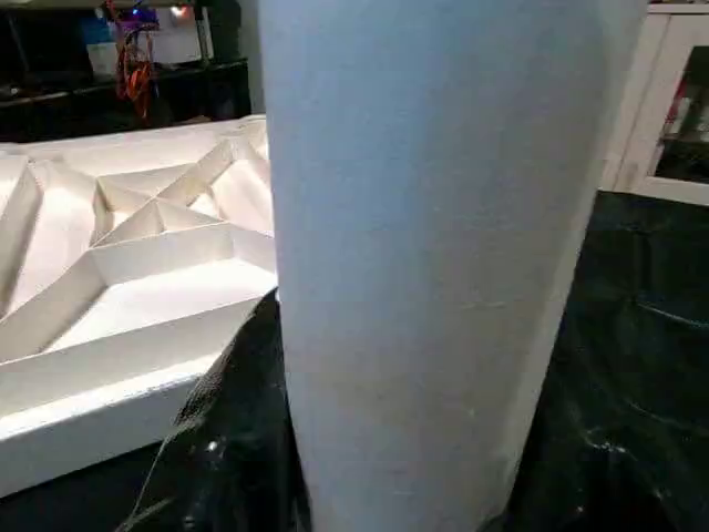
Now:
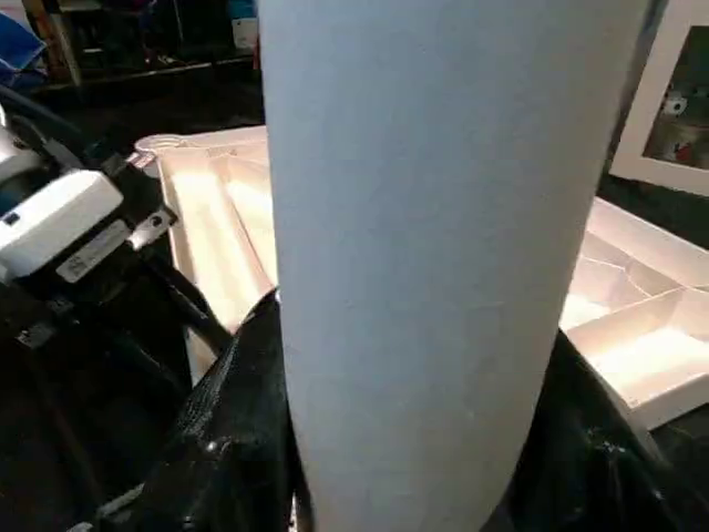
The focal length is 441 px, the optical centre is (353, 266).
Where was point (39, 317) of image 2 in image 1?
out of view
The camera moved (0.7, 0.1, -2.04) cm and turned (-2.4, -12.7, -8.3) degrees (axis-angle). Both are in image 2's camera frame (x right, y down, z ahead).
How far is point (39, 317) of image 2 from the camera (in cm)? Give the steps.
In image 1: out of view, so can't triangulate
Estimated depth ≈ 20.5 cm
